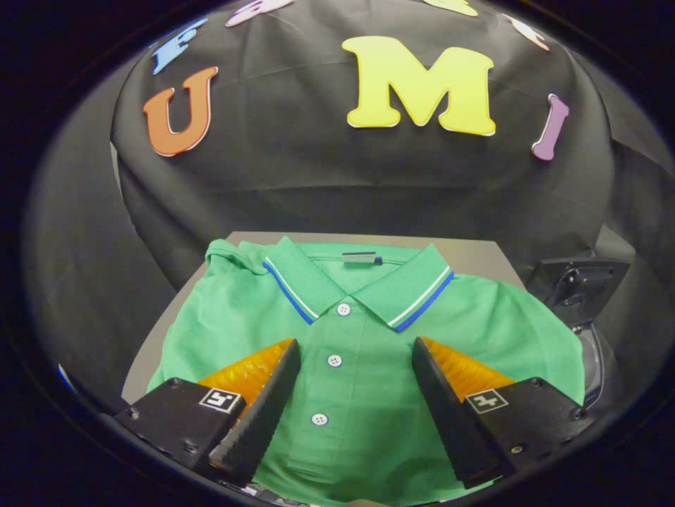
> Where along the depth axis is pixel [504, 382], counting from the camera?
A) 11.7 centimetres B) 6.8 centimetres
B
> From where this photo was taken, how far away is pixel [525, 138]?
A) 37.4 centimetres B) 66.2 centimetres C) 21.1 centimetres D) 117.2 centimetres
A
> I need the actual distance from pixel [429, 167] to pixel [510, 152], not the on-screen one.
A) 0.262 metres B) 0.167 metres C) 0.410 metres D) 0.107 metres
A
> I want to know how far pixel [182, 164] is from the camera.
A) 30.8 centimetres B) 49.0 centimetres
B
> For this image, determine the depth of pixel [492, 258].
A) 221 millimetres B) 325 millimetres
A
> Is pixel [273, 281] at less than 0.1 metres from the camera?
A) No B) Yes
A
